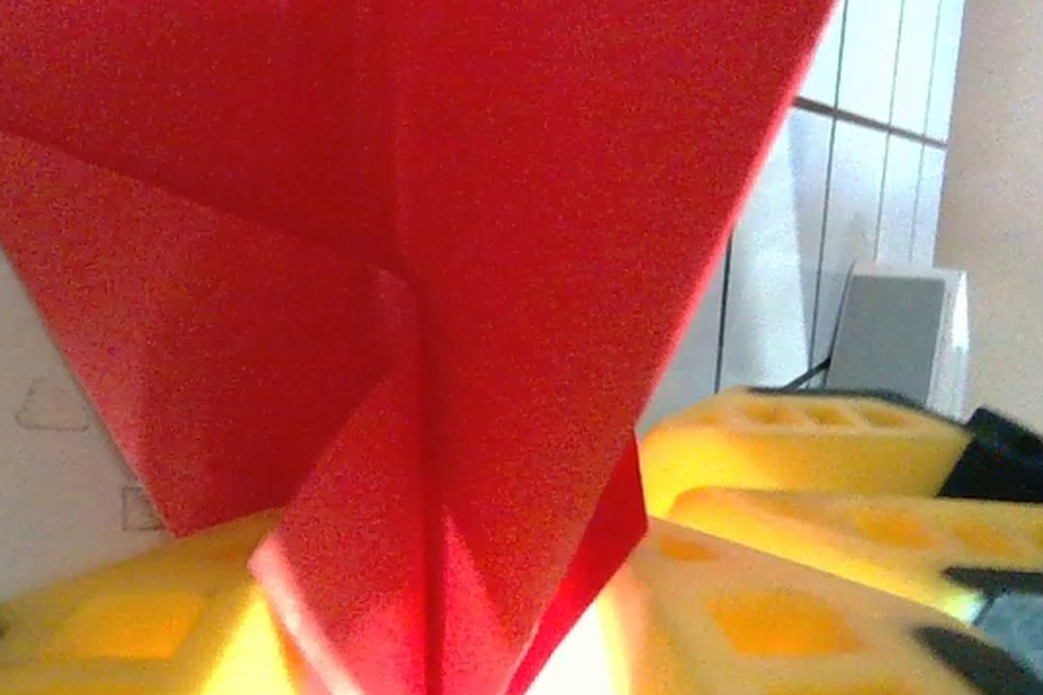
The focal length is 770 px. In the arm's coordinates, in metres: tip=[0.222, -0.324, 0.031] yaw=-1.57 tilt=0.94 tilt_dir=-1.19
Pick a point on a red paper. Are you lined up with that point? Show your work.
Red paper: at (353, 113)
Where the gripper would land, going straight down: (449, 545)
Offset right in the picture: about -0.003 m
Offset up in the picture: about 0.052 m
Picture right, in the arm's axes = (cos(yaw), sin(yaw)) = (cos(-1.57), sin(-1.57)) = (0.001, -1.000)
Picture up, in the arm's axes = (-sin(yaw), cos(yaw)) = (1.000, 0.001)
Move = offset right * picture right + offset up * picture up = -0.003 * (0.001, -1.000) + 0.052 * (1.000, 0.001) = (0.052, 0.003) m
New position = tip + move = (0.222, -0.324) + (0.052, 0.003) = (0.274, -0.321) m
Distance to move = sqrt(0.052^2 + 0.003^2) = 0.052 m
Lined up (within 0.02 m)? 0.052 >= 0.02, so no
